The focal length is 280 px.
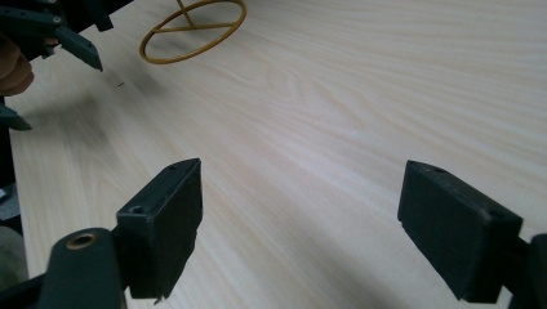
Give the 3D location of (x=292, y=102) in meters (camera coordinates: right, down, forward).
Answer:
(0.016, -0.043, 0.234)

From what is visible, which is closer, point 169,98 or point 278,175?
point 278,175

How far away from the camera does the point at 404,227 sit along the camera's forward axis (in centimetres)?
9.6

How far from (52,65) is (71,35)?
0.977 ft

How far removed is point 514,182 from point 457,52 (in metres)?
0.118

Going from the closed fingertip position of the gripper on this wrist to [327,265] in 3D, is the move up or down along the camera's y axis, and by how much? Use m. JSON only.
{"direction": "down", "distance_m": 0.052}

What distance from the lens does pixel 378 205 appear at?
158 mm

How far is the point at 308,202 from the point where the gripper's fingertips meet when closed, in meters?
0.065

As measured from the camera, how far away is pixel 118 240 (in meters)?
0.065

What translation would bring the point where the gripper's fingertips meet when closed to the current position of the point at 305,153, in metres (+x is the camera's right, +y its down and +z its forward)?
(0.014, -0.007, 0.084)

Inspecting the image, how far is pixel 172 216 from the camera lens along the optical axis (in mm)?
73

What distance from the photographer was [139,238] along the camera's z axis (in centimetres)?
6.4

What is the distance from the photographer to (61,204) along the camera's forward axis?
0.239m

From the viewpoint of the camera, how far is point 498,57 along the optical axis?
0.656ft

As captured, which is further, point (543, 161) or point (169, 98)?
point (169, 98)

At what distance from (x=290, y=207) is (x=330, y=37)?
0.614 feet

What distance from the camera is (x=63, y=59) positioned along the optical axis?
0.469 metres

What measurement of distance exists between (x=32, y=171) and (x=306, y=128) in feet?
0.922

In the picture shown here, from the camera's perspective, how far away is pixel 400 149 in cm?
17.6

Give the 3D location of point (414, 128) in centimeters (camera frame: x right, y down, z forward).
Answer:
(9.3, -1.7, 18.3)

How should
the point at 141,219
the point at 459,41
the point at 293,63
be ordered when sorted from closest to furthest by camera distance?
the point at 141,219
the point at 459,41
the point at 293,63

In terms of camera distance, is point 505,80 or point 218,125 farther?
point 218,125

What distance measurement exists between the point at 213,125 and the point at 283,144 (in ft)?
0.239

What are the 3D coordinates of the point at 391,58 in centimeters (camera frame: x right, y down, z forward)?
(9.9, -8.0, 23.2)

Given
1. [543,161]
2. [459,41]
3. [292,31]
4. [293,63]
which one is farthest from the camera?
[292,31]

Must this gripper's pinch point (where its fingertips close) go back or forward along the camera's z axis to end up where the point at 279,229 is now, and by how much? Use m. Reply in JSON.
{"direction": "forward", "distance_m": 0.054}

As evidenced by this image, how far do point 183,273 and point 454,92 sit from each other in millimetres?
213
